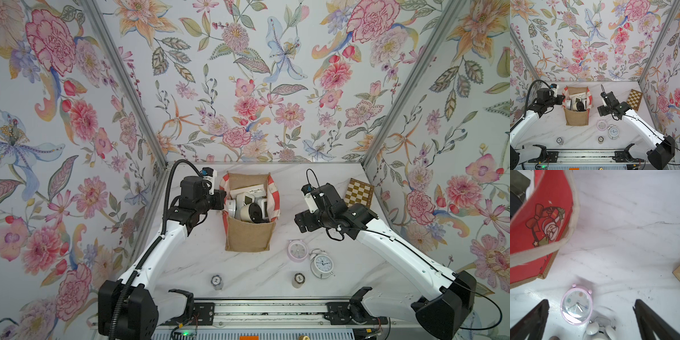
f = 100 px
[request] Suppose you drive the end effector forward by 180 millimetres. Would you still come up short of the pink clock at (576, 305)? Write 1 for yes and 0 for no.
[reply] 0
[request] Exercise: find the lateral displacement from the fingertips to the pink clock at (576, 305). [millimeters]
[reply] Left: 39 millimetres.
